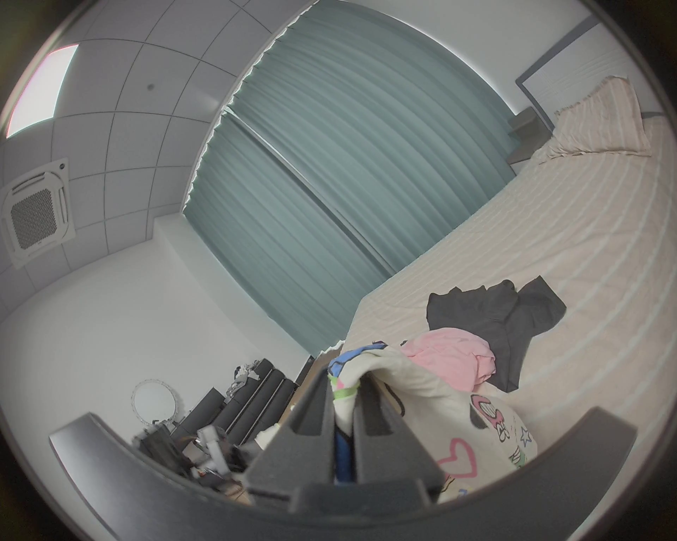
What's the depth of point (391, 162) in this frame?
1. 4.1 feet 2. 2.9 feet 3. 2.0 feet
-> 1.
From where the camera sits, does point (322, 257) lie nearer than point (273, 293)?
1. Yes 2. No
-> 1.
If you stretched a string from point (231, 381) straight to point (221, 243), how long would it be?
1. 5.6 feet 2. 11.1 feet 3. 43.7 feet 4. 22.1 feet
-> 1.
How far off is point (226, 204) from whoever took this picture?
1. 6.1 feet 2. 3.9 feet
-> 1.
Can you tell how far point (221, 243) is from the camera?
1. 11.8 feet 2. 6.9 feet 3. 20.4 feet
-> 2.
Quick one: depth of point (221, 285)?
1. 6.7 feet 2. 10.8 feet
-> 1.
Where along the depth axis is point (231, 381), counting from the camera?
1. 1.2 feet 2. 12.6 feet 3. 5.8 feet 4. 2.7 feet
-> 3.
